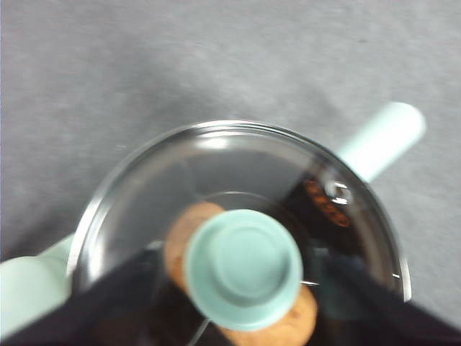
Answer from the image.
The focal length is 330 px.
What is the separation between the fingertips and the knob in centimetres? 0.7 centimeters
